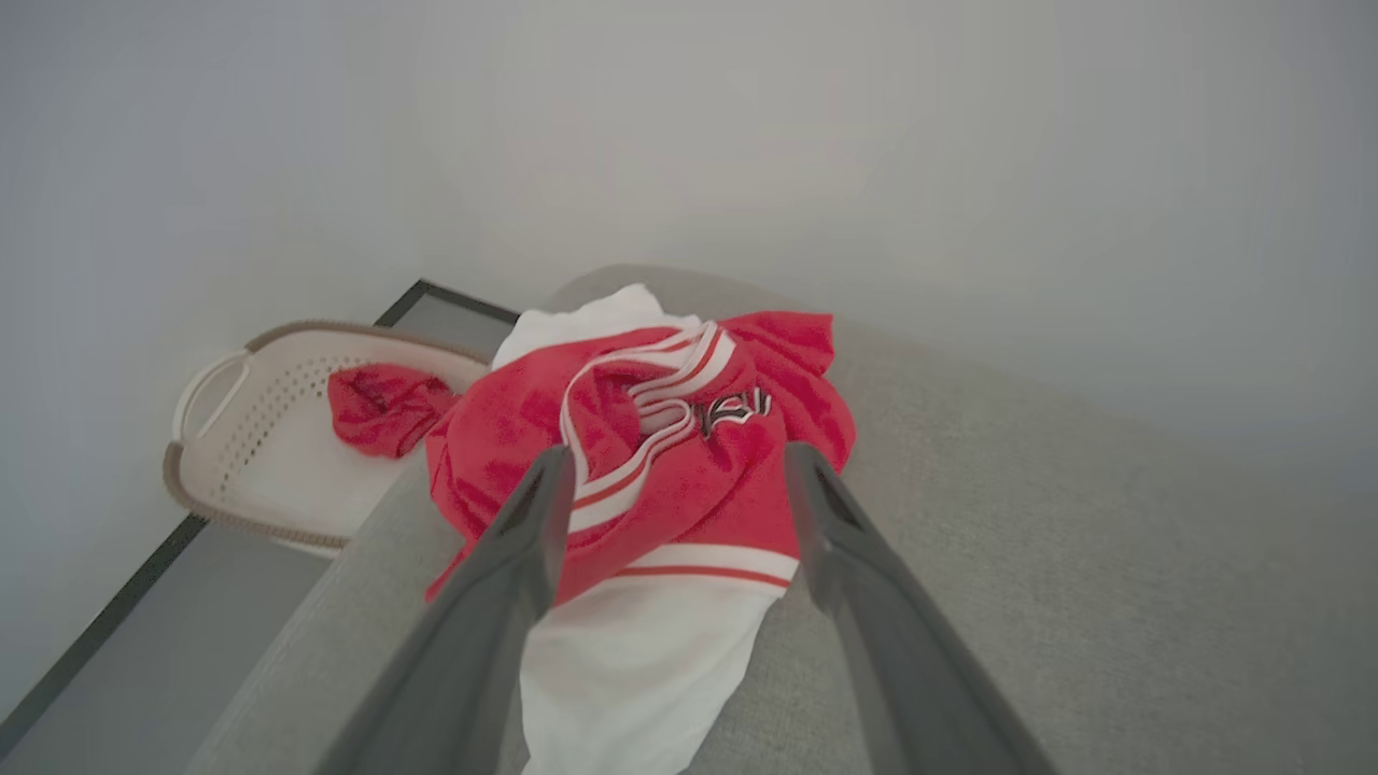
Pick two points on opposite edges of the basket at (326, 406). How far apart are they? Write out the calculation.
True span ~ 23.6 cm
Opposite edges: (282, 542), (353, 325)
Apparent span = sqrt((353 - 282)**2 + (542 - 325)**2) = 228 px
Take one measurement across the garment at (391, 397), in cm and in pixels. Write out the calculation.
True span ~ 10.4 cm
Opposite edges: (383, 455), (396, 365)
Apparent span = sqrt((396 - 383)**2 + (455 - 365)**2) = 91 px
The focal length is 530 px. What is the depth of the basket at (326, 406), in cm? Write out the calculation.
Distance = focal length * true span / apparent span = 530 * 23.6 / 228 = 54.9 cm
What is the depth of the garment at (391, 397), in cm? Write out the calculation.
Distance = focal length * true span / apparent span = 530 * 10.4 / 91 = 60.6 cm
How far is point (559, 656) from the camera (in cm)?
22.2
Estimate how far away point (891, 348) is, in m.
0.37
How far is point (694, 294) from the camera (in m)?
0.41
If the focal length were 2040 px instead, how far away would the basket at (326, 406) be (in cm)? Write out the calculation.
Distance = focal length * true span / apparent span = 2040 * 23.6 / 228 = 211.2 cm
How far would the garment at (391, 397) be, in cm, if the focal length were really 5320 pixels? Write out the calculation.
Distance = focal length * true span / apparent span = 5320 * 10.4 / 91 = 608.0 cm
